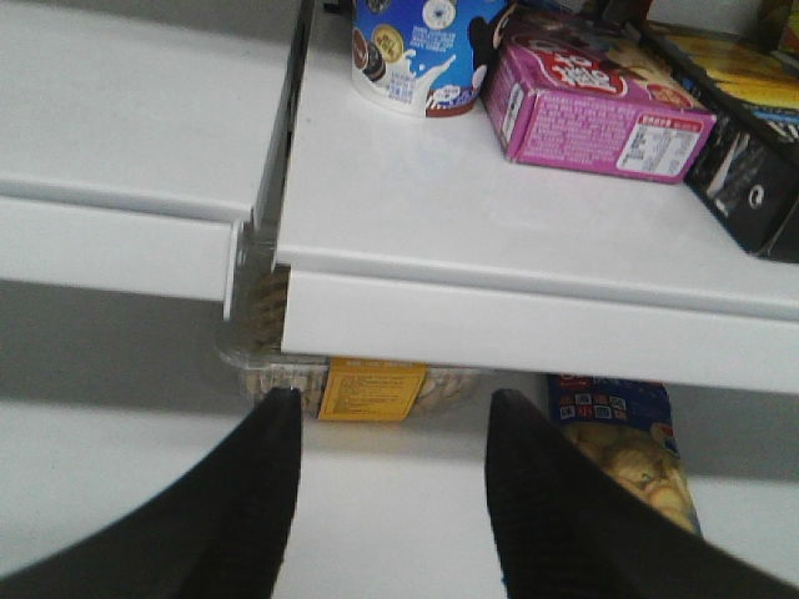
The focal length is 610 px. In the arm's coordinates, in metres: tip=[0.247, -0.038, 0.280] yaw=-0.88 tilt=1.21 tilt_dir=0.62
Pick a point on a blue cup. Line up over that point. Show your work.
Blue cup: at (418, 51)
Where the gripper would land: (379, 494)
Error right in the picture ≈ 0.010 m
Error up in the picture ≈ 0.210 m
Picture right, in the arm's axes = (cos(yaw), sin(yaw)) = (cos(-0.88), sin(-0.88)) = (0.637, -0.771)
Picture up, in the arm's axes = (-sin(yaw), cos(yaw)) = (0.771, 0.637)
Move = error right × picture right + error up × picture up = 0.010 × (0.637, -0.771) + 0.210 × (0.771, 0.637) = (0.168, 0.126) m
Goal = tip + move = (0.247, -0.038) + (0.168, 0.126) = (0.415, 0.088) m
Length of the move = √(0.168² + 0.126²) = 0.210 m
Already lined up (within 0.02 m)? 0.210 ≥ 0.02, so no
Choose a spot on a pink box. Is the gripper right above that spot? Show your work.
Pink box: at (587, 94)
Where the gripper would land: (379, 494)
Error right in the picture ≈ 0.082 m
Error up in the picture ≈ 0.180 m
Picture right, in the arm's axes = (cos(yaw), sin(yaw)) = (cos(-0.88), sin(-0.88)) = (0.637, -0.771)
Picture up, in the arm's axes = (-sin(yaw), cos(yaw)) = (0.771, 0.637)
Move = error right × picture right + error up × picture up = 0.082 × (0.637, -0.771) + 0.180 × (0.771, 0.637) = (0.191, 0.051) m
Goal = tip + move = (0.247, -0.038) + (0.191, 0.051) = (0.438, 0.013) m
Length of the move = √(0.191² + 0.051²) = 0.198 m
Lined up (within 0.02 m)? 0.198 ≥ 0.02, so no
